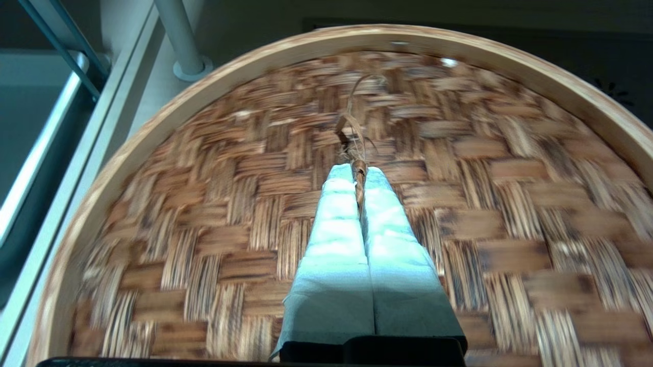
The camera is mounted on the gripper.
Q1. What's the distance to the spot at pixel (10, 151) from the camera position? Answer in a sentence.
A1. The camera is separated from the spot at pixel (10, 151) by 393 mm.

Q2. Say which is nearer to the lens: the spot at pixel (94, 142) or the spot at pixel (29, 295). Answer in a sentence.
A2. Comparing the spot at pixel (94, 142) and the spot at pixel (29, 295), the smaller distance from the camera belongs to the spot at pixel (29, 295).

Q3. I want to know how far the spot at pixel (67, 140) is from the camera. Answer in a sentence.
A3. The distance between the camera and the spot at pixel (67, 140) comes out to 392 mm.

